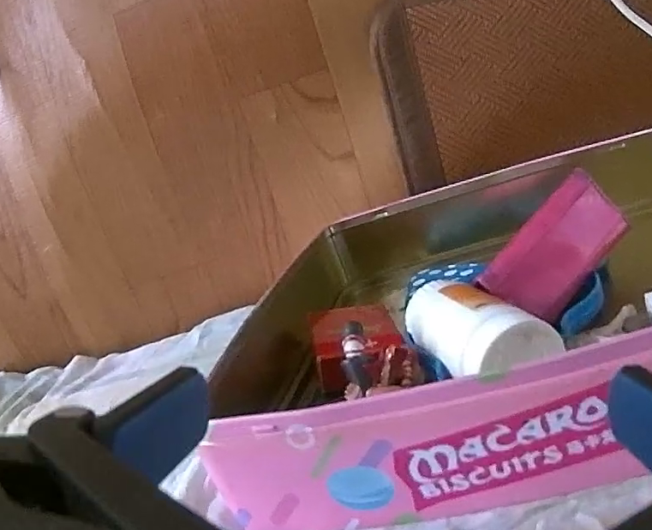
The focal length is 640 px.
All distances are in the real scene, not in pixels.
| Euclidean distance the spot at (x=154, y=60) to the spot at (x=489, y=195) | 13.0 in |
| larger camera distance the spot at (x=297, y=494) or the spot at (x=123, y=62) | The spot at (x=123, y=62) |
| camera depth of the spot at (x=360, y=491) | 10.5 in |
